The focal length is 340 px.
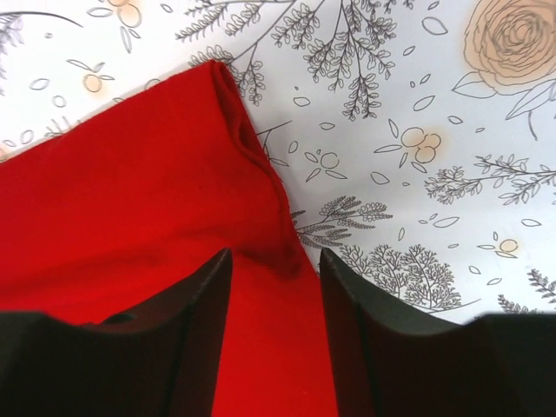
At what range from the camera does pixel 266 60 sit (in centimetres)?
14.1

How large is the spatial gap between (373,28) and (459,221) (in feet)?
0.307

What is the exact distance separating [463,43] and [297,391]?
20.6 cm

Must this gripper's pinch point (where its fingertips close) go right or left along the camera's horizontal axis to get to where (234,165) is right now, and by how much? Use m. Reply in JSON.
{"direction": "left", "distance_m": 0.019}

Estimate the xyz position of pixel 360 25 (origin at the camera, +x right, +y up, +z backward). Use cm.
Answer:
(3.1, 7.1, -12.9)

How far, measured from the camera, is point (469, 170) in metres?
0.147

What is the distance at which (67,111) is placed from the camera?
16.7cm

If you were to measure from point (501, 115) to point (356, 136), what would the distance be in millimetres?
57

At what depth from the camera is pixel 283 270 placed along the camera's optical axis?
183 mm

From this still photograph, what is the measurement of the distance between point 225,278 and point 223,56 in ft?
0.301

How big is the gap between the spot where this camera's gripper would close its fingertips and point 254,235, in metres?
0.028

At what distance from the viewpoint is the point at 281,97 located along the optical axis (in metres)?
0.147

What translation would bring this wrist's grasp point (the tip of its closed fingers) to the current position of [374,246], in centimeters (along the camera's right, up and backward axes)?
(5.0, 0.2, -2.3)

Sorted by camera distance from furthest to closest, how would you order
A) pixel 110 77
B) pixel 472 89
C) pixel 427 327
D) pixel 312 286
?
pixel 312 286, pixel 110 77, pixel 472 89, pixel 427 327

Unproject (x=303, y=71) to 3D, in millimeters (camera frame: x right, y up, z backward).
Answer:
(10, 58, -140)

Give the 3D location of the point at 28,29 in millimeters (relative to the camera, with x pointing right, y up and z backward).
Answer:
(-112, 82, -152)

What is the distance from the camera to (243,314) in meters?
0.196

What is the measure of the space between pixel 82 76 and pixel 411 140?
0.500 ft

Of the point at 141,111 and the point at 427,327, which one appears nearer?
the point at 427,327

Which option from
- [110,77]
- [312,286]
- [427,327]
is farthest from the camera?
[312,286]

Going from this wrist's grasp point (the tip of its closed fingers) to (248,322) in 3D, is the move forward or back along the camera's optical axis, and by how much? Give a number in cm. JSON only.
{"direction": "forward", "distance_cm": 4.8}

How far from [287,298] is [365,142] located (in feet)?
0.307

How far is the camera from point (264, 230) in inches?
6.78

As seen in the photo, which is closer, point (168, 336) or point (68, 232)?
point (168, 336)

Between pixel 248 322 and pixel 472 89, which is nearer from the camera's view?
pixel 472 89

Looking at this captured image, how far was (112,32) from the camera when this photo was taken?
0.479ft

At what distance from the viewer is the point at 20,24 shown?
15.1 centimetres
